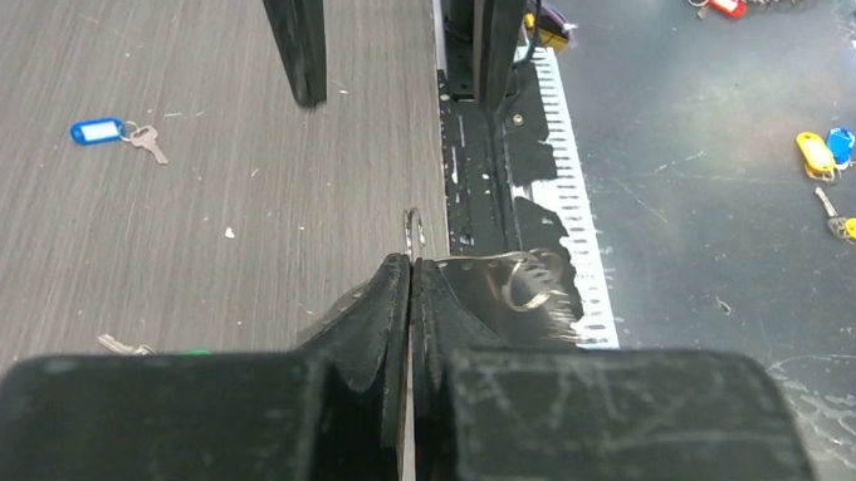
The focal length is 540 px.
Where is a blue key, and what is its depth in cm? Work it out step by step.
Position in the image: (104, 129)
Endpoints: (71, 135), (125, 126)
Span in pixels = √((125 − 71)² + (135 − 126)²) = 55 px
True span ≈ 4.9 cm
Depth = focal length × true span ÷ span in pixels = 540 × 4.9 ÷ 55 = 48.1 cm
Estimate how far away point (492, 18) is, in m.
0.119
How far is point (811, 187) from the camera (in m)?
0.501
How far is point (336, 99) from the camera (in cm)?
55.0
